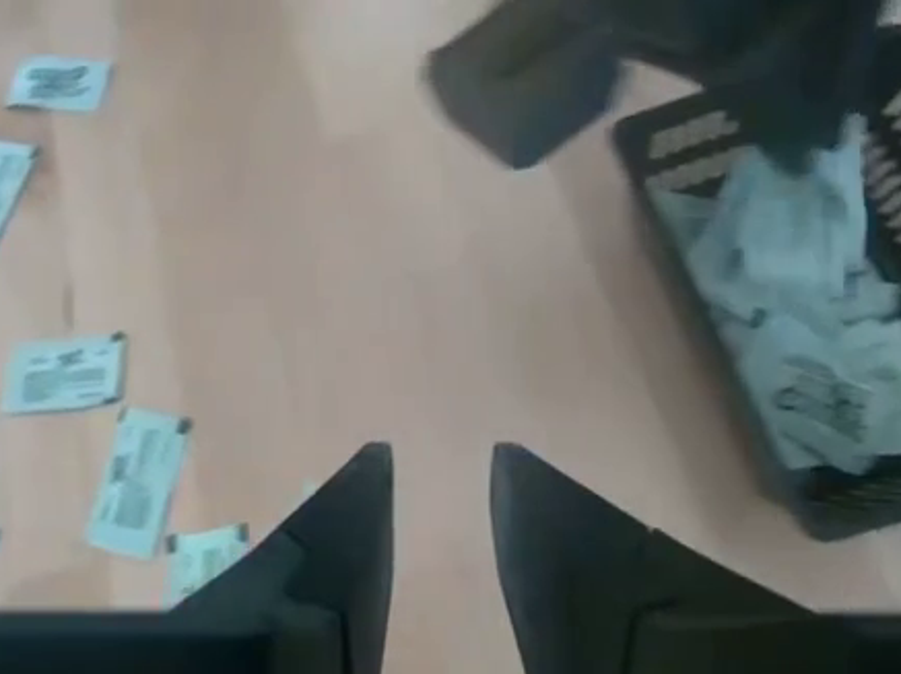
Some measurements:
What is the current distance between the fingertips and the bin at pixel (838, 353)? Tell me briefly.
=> The bin at pixel (838, 353) is 207 mm away.
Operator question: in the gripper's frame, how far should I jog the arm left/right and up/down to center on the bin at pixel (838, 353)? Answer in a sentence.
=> The gripper should go 156 mm to the right and 24 mm down.
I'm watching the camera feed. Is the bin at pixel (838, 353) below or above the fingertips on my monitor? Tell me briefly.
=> In the shot, the bin at pixel (838, 353) is above the fingertips.
